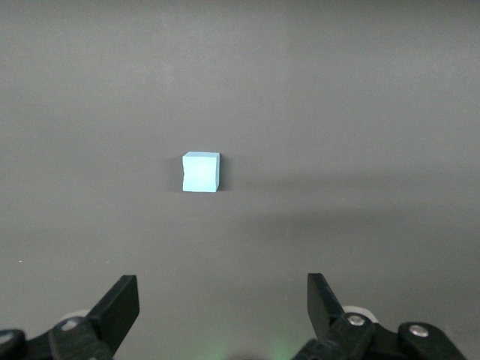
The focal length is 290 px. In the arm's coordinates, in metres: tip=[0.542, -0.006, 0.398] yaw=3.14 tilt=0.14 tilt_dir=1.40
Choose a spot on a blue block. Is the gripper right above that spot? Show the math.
Blue block: pixel (200, 172)
Where the gripper would land: (241, 168)
Error right in the image ≈ -0.069 m
Error up in the image ≈ 0.007 m
Image right, in the arm's axes = (cos(yaw), sin(yaw)) = (cos(3.14), sin(3.14)) = (-1.000, 0.002)
Image up, in the arm's axes = (-sin(yaw), cos(yaw)) = (-0.002, -1.000)
Move = error right × image right + error up × image up = -0.069 × (-1.000, 0.002) + 0.007 × (-0.002, -1.000) = (0.069, -0.007) m
New position = tip + move = (0.542, -0.006) + (0.069, -0.007) = (0.611, -0.013) m
Distance to move = √(0.069² + (-0.007)²) = 0.069 m
Lined up (within 0.02 m)? 0.069 ≥ 0.02, so no
